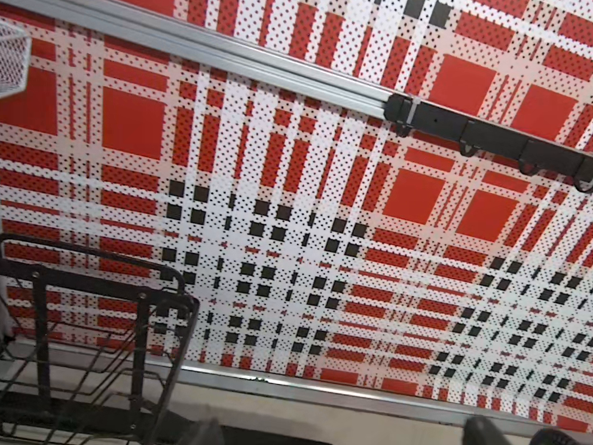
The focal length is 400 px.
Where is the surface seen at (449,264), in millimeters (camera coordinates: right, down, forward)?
(238, 60, 601)

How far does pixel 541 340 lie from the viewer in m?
0.676

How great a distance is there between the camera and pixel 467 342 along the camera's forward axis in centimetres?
68.6

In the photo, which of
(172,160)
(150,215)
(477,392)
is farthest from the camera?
(477,392)

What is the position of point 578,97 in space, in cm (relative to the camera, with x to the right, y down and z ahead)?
(35.1, -14.5, 46.1)

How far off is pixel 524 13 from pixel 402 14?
0.138m

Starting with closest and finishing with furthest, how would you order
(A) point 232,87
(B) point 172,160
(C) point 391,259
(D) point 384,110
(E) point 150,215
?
(D) point 384,110, (A) point 232,87, (B) point 172,160, (E) point 150,215, (C) point 391,259

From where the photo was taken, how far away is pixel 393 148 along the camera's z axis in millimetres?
507

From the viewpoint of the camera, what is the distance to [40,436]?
52.4cm

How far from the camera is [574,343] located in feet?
2.205

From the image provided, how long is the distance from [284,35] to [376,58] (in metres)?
0.106

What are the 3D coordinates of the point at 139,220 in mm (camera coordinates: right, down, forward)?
(-206, -3, 566)

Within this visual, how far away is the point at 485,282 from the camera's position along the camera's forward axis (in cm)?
61.8

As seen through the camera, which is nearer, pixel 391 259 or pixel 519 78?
pixel 519 78

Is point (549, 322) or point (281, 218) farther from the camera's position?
point (549, 322)

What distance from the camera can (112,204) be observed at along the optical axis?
1.820 ft

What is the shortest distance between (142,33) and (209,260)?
0.294 m

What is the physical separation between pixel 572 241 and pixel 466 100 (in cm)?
28.9

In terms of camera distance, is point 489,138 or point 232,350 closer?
point 489,138

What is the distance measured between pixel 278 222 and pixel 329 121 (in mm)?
153

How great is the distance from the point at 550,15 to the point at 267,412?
2.021 feet

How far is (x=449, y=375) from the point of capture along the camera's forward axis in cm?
72.6

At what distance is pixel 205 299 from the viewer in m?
0.638
